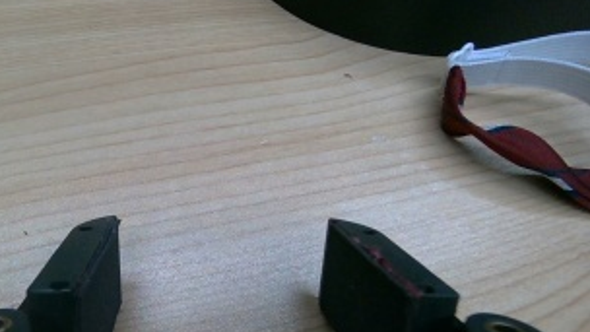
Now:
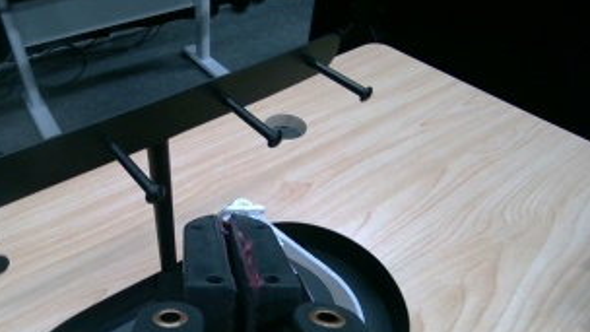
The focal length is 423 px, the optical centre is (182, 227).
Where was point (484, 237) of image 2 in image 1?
out of view
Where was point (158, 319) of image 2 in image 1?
on the gripper
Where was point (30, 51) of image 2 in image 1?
out of view
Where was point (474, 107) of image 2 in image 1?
out of view
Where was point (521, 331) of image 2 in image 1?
out of view
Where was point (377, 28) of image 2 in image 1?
out of view
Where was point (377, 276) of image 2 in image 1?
out of view
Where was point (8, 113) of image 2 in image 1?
out of view
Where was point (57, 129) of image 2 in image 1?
out of view
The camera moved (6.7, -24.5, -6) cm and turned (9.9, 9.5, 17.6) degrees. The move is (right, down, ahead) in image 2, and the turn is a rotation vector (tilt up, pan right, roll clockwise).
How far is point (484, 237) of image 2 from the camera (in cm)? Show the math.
Same point in image 1: out of view, so can't triangulate
Depth by eye ≈ 37.7 cm
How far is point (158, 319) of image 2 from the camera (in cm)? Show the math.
Same point in image 1: it moves with the camera, so can't triangulate
Depth by eye ≈ 7.0 cm
